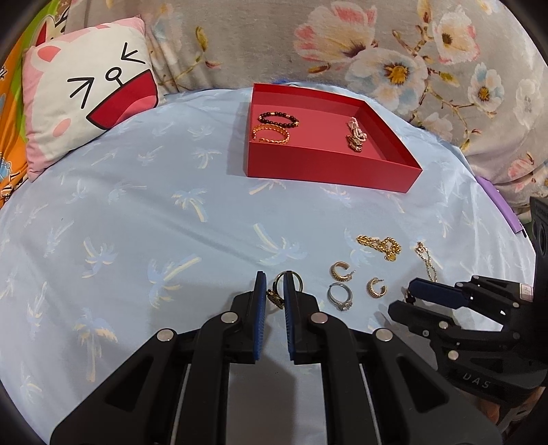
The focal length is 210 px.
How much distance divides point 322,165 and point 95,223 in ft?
0.859

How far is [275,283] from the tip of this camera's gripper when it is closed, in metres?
0.023

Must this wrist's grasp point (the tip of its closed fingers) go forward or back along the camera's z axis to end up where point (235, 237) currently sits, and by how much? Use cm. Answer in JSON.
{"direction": "forward", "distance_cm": 4.9}

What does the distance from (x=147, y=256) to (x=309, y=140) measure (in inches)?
11.09

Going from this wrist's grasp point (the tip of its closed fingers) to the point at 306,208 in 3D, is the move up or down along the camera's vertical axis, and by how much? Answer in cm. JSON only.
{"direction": "up", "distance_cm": 5.0}

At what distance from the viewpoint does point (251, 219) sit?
0.646ft

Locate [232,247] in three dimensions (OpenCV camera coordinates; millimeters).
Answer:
(-34, 21, 171)

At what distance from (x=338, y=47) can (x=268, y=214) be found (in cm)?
44.0

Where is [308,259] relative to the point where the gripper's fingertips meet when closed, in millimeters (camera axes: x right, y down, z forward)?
(29, -4, 43)

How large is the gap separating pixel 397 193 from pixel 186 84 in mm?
552

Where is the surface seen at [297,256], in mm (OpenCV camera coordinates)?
(20, 28, 174)

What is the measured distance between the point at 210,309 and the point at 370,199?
22.4 centimetres

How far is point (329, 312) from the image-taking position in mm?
142

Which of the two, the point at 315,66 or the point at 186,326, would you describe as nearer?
the point at 186,326

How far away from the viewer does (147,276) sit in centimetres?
13.8

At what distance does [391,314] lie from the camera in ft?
0.435

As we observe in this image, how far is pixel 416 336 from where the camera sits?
0.128 m

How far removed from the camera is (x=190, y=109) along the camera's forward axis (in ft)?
1.105

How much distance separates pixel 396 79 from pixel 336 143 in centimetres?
30.1

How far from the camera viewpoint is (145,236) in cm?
16.3

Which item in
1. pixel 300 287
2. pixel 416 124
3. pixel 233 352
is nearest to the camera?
pixel 233 352

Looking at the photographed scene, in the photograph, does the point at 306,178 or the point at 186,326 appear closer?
the point at 186,326

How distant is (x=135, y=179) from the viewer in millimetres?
214

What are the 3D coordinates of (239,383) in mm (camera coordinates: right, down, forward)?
(-21, 98, 100)

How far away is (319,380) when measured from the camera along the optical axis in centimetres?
10.6

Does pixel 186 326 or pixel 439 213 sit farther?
pixel 439 213

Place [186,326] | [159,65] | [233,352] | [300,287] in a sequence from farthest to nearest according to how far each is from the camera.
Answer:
[159,65] > [300,287] > [186,326] > [233,352]
